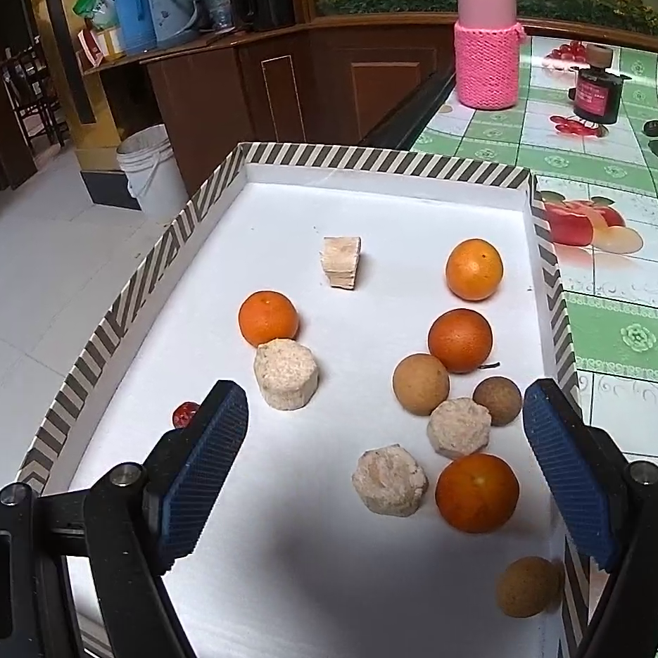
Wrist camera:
A scanner reads this picture one horizontal line at a time, beginning with the top line. Which of the brown fruit at (x=419, y=378) or the orange at (x=477, y=489) does it reach first? Return JSON.
Answer:
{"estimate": "the brown fruit"}
If the orange at (x=477, y=489) were pushed a little toward the left edge of the frame, would it get farther from the centre? Return JSON.
Answer:
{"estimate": "no"}
Tapping the orange at (x=477, y=489) on its right edge sends it which way, toward the centre or away from the centre of the image? Return JSON.
Answer:
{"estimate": "toward the centre"}
